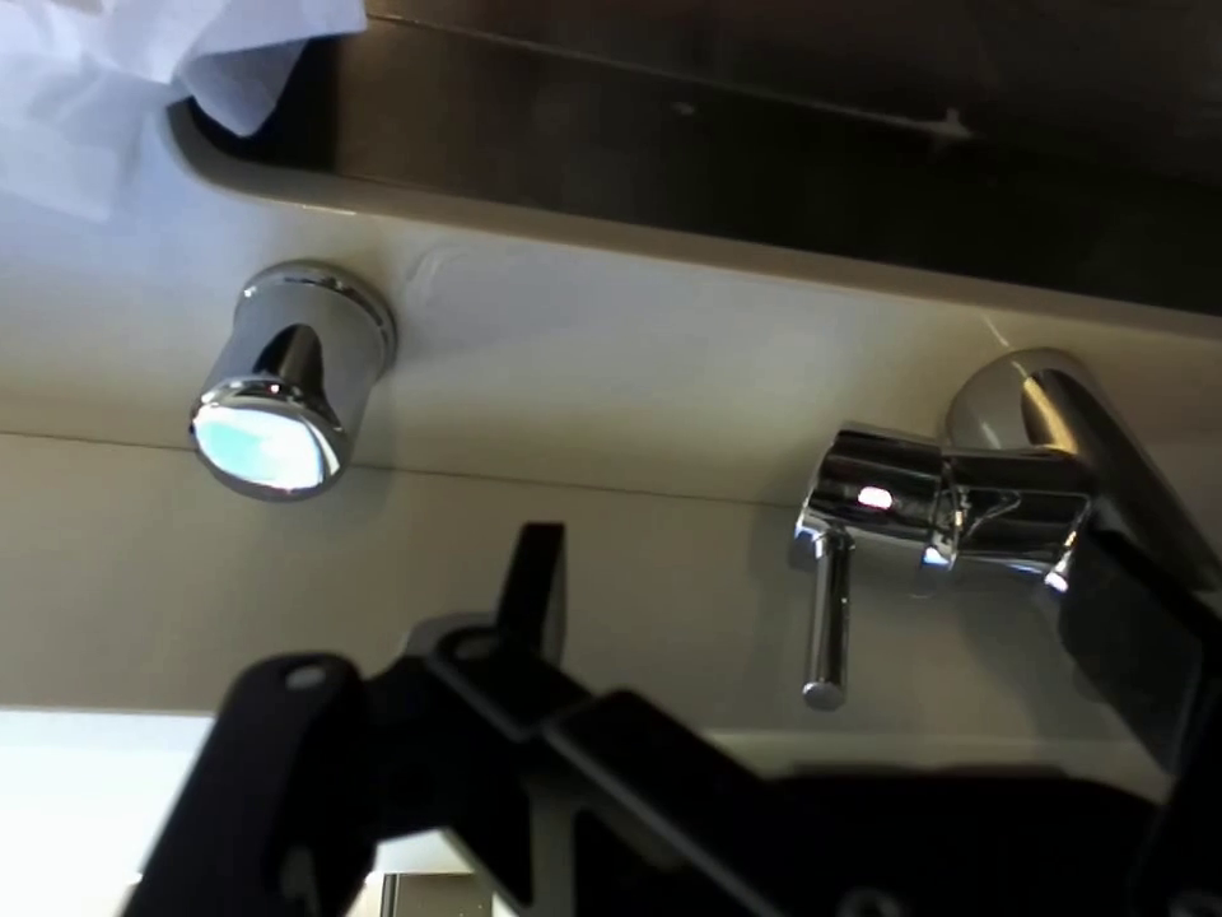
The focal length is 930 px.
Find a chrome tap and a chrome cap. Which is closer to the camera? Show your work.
Chrome tap: at (1101, 447), depth ≈ 29.5 cm
Chrome cap: at (288, 381), depth ≈ 24.4 cm
Depths: 24.4 < 29.5
Closer to the camera: chrome cap
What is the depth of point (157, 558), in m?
0.280
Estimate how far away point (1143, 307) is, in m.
0.338
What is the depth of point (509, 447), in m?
0.328
